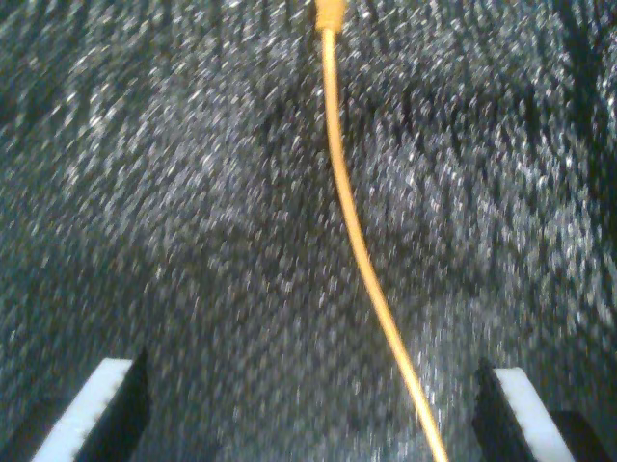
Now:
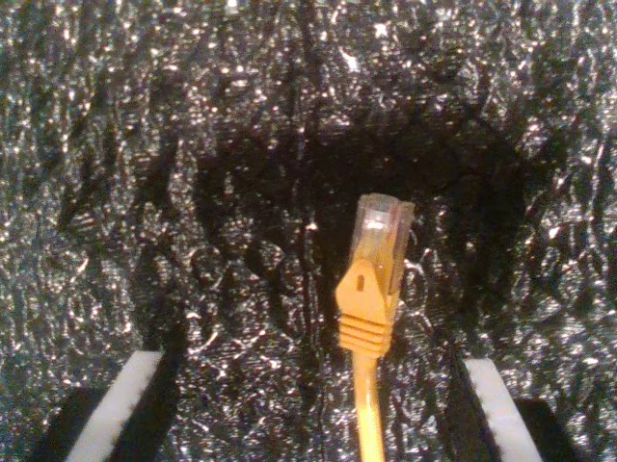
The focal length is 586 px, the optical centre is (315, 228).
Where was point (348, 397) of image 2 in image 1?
[319, 79]
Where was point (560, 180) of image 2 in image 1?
out of view
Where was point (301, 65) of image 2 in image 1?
out of view
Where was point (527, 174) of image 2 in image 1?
out of view
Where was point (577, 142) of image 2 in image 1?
out of view
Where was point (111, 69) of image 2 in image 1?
out of view
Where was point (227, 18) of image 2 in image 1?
out of view
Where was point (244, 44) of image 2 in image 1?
out of view
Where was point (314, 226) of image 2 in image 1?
out of view
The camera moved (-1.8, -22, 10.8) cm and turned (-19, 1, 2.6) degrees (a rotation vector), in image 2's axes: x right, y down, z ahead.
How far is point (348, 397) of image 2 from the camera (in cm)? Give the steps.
In image 1: (319, 79)
Lens distortion: small
With the camera's turn undone = (319, 79) rotated by (19, -1, -2.6) degrees = (296, -156)
Disparity in y = -156 - 397 = -553 px
Pixels from centre = -156 - 228 = -384 px
Depth = (focal length * move down - pixels from centre * move ahead) / disparity = (586 * (-22) - (-384) * 10.8) / (-553) = (-12892 - (-4147.2)) / (-553) = -8744.8 / (-553) = 15.8 cm
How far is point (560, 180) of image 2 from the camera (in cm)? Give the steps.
In image 1: out of view, so can't triangulate
Depth ~ 13.4 cm
